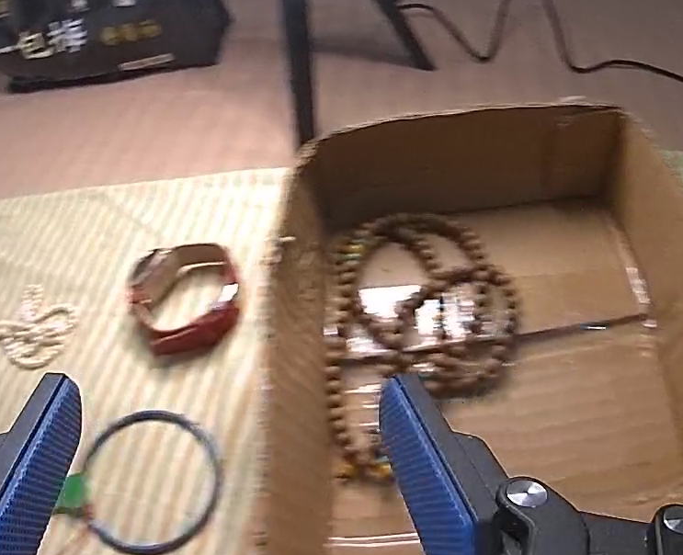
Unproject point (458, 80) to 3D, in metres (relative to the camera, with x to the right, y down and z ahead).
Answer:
(0.083, -0.131, 0.364)

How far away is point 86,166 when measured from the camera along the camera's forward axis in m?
0.367

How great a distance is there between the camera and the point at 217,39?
0.423 metres

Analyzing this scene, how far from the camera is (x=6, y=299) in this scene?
30.3 cm

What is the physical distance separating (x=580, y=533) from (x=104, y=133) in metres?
0.406

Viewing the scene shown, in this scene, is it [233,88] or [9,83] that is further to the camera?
[9,83]

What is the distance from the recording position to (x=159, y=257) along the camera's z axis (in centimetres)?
27.8

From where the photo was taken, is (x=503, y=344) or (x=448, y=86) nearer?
(x=503, y=344)

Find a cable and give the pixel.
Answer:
(558, 28)

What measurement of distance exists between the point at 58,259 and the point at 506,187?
26.1 centimetres

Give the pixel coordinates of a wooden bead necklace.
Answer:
(426, 305)

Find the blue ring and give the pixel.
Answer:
(155, 484)

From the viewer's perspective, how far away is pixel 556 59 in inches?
14.20

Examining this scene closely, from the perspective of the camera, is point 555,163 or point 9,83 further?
point 9,83

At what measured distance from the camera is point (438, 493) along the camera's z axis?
0.084 metres

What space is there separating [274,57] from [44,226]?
0.216 m

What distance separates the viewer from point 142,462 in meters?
0.235

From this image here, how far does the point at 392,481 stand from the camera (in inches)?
8.44

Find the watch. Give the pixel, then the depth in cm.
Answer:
(187, 300), 28.5 cm

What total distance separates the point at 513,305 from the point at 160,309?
0.175m

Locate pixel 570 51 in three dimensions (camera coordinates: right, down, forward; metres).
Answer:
(0.172, -0.156, 0.363)
